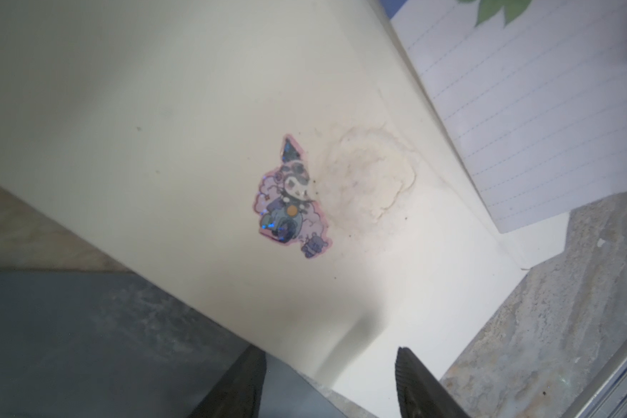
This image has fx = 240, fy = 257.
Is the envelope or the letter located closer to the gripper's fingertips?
the envelope
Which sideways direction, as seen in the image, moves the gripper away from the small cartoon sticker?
right
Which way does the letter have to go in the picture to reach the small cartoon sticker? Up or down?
down
